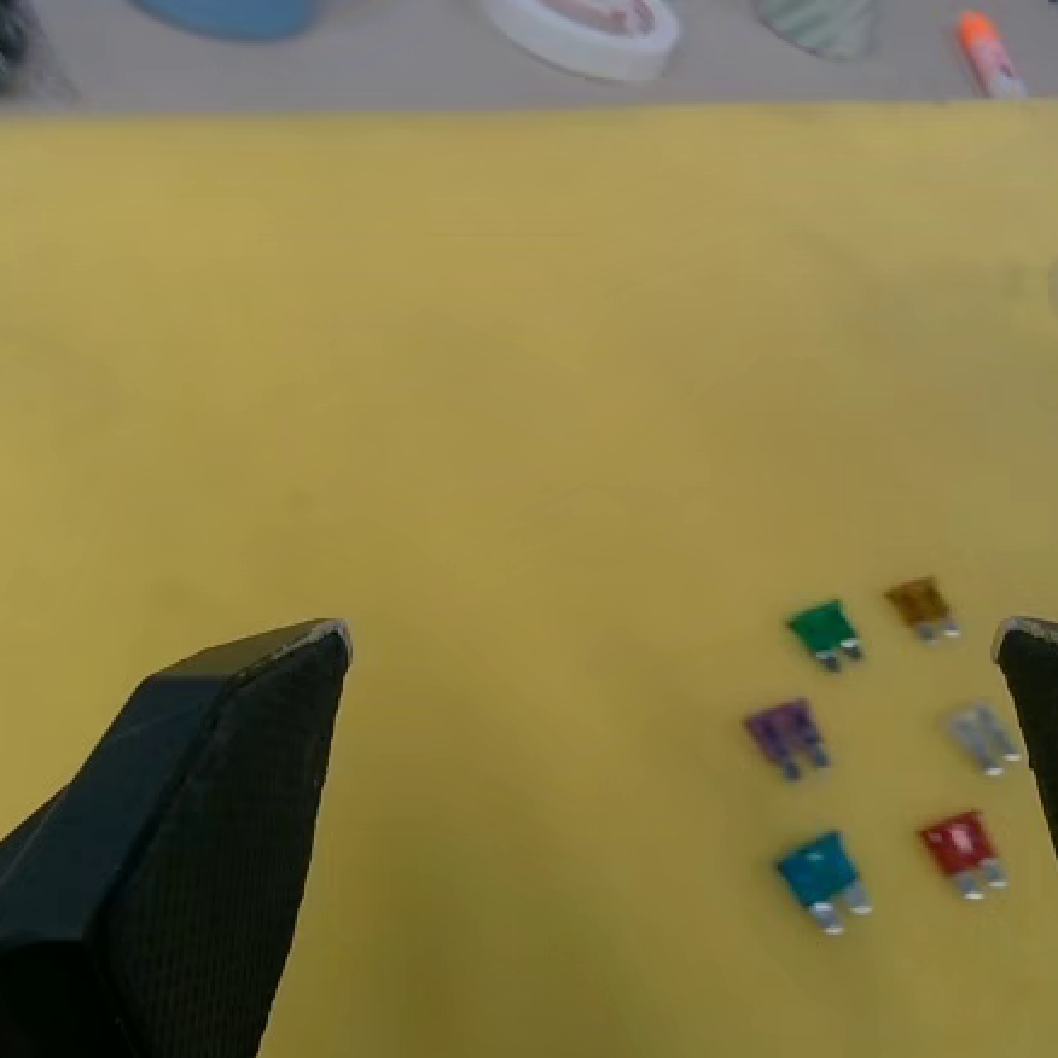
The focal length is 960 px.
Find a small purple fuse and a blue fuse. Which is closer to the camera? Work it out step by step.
Small purple fuse: at (786, 735), depth ≈ 23.6 cm
Blue fuse: at (817, 870), depth ≈ 21.2 cm
Comparison: 21.2 < 23.6
Answer: blue fuse
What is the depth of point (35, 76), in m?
0.337
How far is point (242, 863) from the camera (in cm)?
7.3
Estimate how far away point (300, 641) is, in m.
0.092
